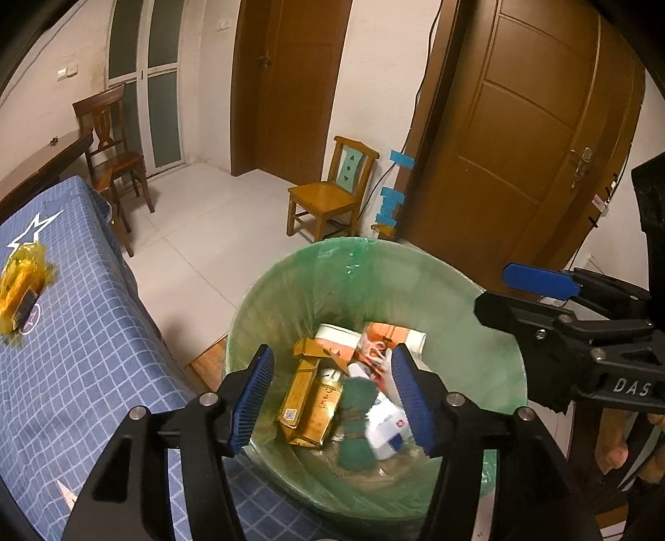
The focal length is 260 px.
Of the green-lined trash bin located at 291,291 and the point at 448,221, which lies nearer to the camera?
Answer:
the green-lined trash bin located at 291,291
Looking at this photo, is the point at 372,177 farther from the camera than the white packet located at 387,421?
Answer:
yes
closer one? the yellow cartons located at 310,400 / the point at 301,342
Answer:
the yellow cartons located at 310,400
need distance the white packet located at 387,421 to the green-lined trash bin located at 291,291
Report lengths in mm.
Answer:
approximately 141 millimetres
Which is at a greater distance from the camera, the point at 427,77 or the point at 367,150?
Answer:
the point at 367,150
Which one is less deep in the scene, the point at 494,280 or the point at 504,223?
Answer:
the point at 504,223
